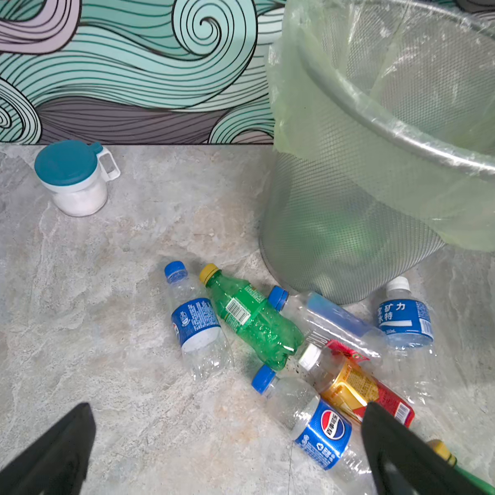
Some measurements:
Q1. From the camera's view, to sweep the blue cap seen at x=262, y=378 away from the gripper, do you sweep to the left?
A1. No

Q2. Should a hand pushing the blue cap seen at x=262, y=378 toward the gripper rest on its left side, camera's view?
A2. No

